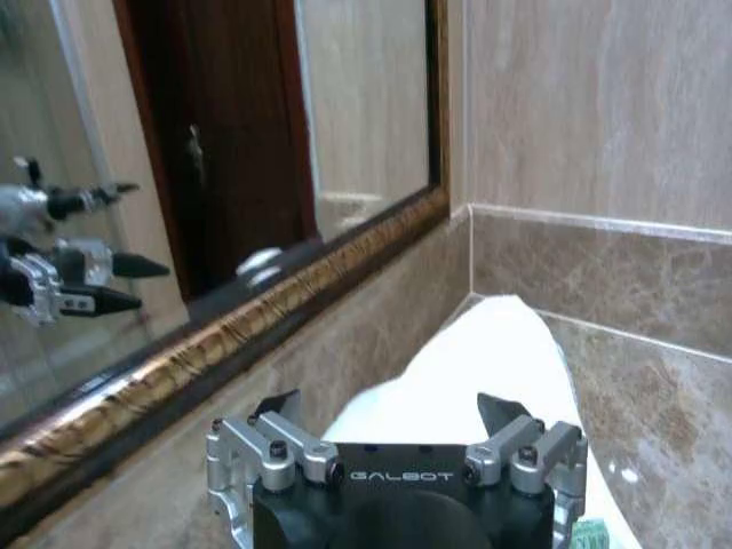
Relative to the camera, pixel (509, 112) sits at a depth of 56.2 cm.
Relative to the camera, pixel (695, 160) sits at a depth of 44.9 cm.
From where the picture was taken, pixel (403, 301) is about 48.7 cm away.
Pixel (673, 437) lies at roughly 39.2 cm from the camera.
